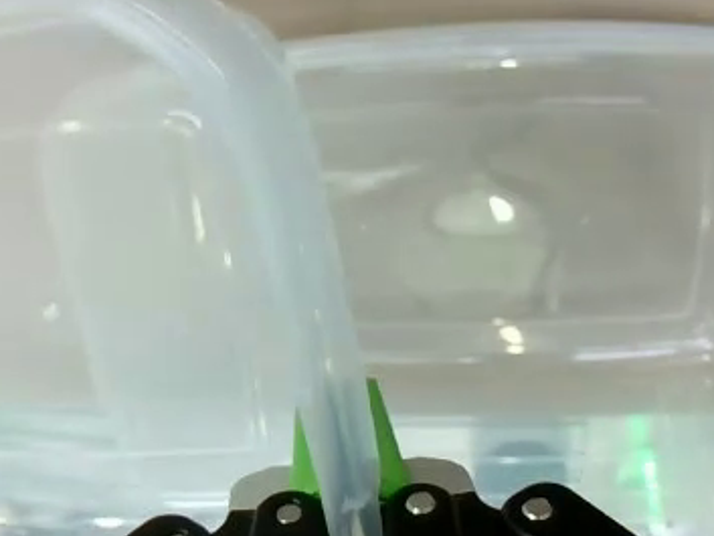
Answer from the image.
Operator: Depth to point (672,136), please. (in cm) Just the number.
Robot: 32.3
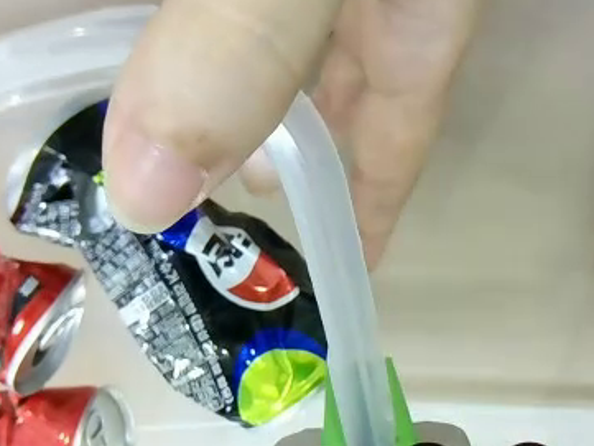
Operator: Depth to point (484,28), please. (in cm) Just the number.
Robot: 29.1
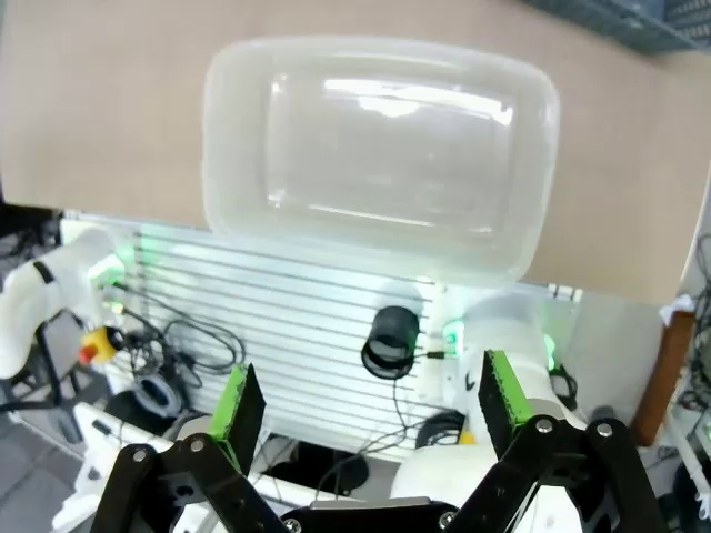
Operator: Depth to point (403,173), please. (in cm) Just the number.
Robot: 43.8
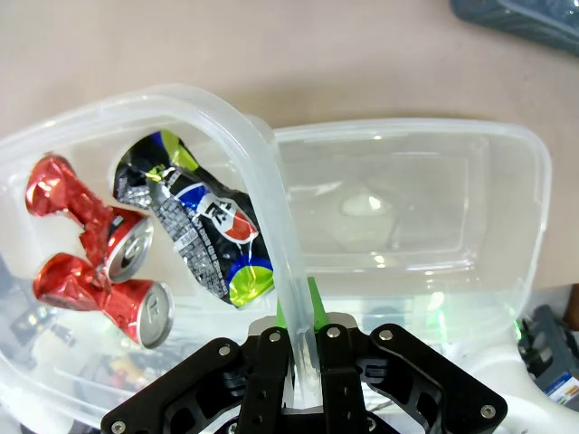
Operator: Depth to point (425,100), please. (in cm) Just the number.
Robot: 28.8
